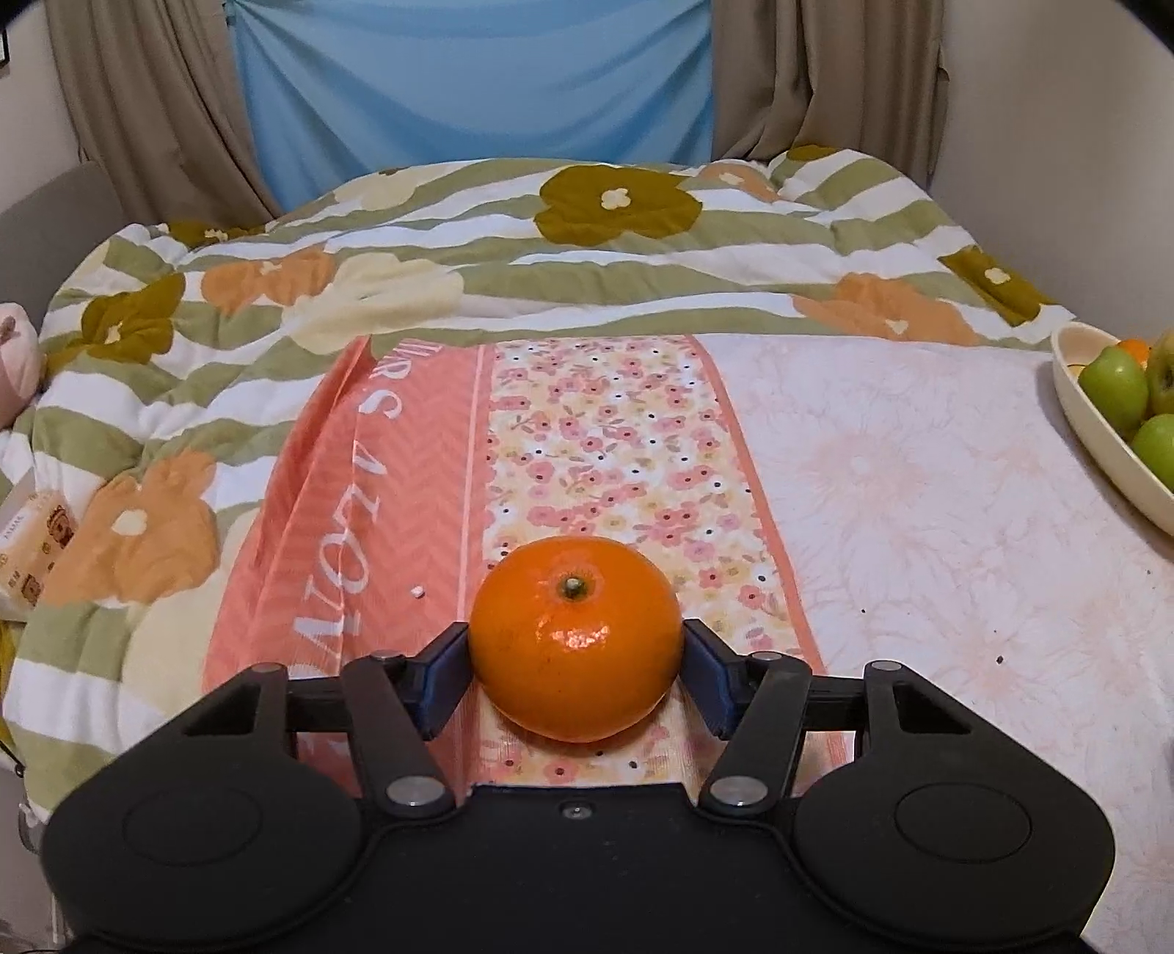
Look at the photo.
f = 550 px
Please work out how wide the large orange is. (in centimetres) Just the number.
5.5
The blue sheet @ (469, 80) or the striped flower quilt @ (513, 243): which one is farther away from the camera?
blue sheet
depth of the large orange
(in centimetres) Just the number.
12.8
